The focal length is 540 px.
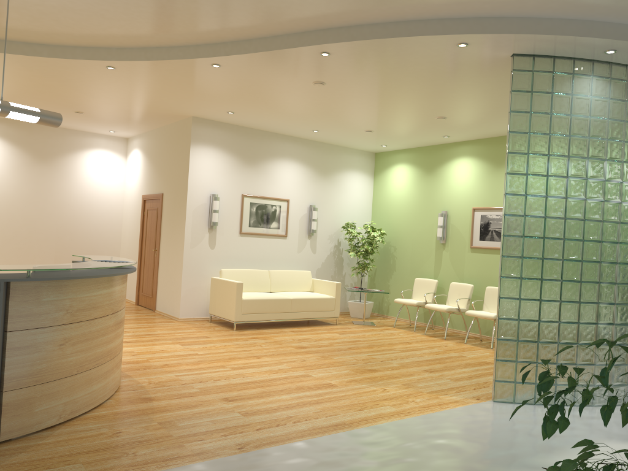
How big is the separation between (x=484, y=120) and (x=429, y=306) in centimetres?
308

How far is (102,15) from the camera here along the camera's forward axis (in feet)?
17.4

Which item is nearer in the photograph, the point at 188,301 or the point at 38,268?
the point at 38,268

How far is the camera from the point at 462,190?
9.51 metres

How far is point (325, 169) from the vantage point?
34.7 ft

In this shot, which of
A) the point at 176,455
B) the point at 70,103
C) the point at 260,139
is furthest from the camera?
the point at 260,139

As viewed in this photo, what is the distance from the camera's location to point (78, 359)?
159 inches

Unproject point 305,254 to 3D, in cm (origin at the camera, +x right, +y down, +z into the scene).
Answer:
(-16, 36, 1033)

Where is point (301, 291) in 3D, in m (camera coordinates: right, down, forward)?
(-0.23, 1.01, 9.78)

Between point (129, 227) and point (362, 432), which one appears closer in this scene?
point (362, 432)

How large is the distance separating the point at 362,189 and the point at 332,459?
7.98 metres

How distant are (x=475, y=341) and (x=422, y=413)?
4269mm

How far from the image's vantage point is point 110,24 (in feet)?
18.1

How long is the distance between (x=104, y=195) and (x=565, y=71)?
9001 mm

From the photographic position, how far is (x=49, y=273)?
4.04 m

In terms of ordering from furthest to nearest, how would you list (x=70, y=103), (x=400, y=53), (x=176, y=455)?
(x=70, y=103), (x=400, y=53), (x=176, y=455)

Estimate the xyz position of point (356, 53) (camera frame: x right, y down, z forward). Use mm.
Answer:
(429, -1836, 5473)

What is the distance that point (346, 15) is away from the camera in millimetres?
4934

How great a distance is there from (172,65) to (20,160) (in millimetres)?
5576

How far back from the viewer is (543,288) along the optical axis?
17.1 ft

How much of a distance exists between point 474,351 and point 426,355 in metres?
0.96

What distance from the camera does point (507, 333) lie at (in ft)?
17.1
